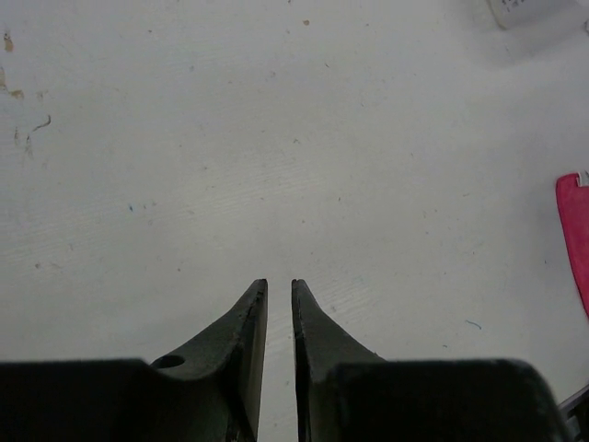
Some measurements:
The front-to-back separation from the surface at (279, 80) back to the surface at (546, 74) is 0.126m.
Measured from the camera, the farther of the surface at (33, 87) and the surface at (457, 256) is the surface at (457, 256).
Measured from the camera, the surface at (5, 284) is 0.258m away.
Between the surface at (250, 263) and the surface at (353, 101), the lens is nearest to the surface at (250, 263).
The straight-line distance between the surface at (250, 263) and the surface at (457, 256) is 0.230m.
The 3D distance between the surface at (353, 101) and the surface at (5, 284) comes to 0.338m.
The segment joining the surface at (546, 74) and the surface at (33, 87) has a length of 0.576m.
